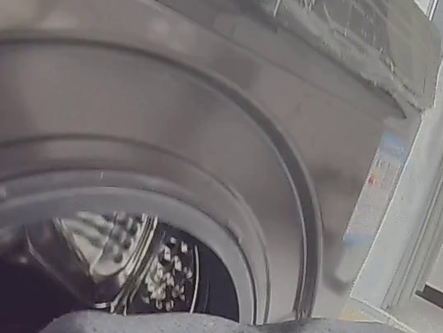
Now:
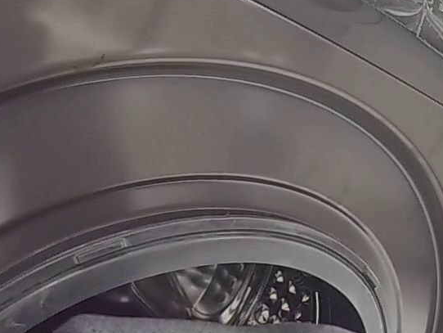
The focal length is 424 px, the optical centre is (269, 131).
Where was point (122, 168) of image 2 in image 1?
[1, 129]
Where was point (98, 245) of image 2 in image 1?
out of view
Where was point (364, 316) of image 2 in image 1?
[230, 266]
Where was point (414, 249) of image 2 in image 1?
[279, 208]
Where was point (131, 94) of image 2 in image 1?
[9, 65]
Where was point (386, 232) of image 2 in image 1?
[249, 191]
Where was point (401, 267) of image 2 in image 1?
[266, 224]
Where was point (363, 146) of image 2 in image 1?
[224, 112]
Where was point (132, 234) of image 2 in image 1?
[10, 185]
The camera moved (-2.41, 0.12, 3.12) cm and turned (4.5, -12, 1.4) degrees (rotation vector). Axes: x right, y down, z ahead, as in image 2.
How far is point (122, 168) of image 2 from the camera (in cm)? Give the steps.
Match in image 1: (1, 129)
Lens distortion: too large to triangulate
Depth by eye ≈ 16.2 cm
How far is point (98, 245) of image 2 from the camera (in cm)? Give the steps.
Match in image 1: out of view, so can't triangulate
Depth by eye ≈ 15.7 cm
